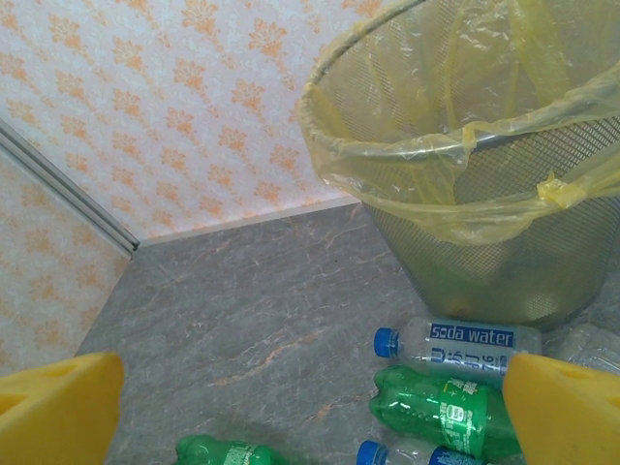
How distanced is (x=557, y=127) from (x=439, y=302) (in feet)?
0.822

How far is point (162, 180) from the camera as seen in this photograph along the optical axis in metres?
0.765

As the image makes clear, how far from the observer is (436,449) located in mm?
322

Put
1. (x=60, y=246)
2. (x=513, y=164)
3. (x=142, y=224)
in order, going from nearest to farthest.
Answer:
(x=513, y=164), (x=60, y=246), (x=142, y=224)

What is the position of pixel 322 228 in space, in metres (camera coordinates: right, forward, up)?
(0.014, 0.648, 0.002)

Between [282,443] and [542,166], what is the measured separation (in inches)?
15.47

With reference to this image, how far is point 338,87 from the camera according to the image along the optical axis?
37.4 cm

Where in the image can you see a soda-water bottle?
(457,343)

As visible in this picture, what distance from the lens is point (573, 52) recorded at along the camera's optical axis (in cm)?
33.1

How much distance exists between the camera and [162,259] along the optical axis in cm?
80.5

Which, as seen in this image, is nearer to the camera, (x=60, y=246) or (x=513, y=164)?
(x=513, y=164)

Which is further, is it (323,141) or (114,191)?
(114,191)

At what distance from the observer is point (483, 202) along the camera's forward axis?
23.0 cm

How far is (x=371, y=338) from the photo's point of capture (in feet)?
1.543

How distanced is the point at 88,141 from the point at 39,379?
2.543 ft

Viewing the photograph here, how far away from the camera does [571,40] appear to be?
0.327 meters

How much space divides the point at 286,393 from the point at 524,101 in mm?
434

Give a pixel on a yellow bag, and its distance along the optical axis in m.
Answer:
[426,145], 0.216 m

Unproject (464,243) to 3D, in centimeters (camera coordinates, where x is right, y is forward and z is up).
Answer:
(9.8, 24.7, -0.9)
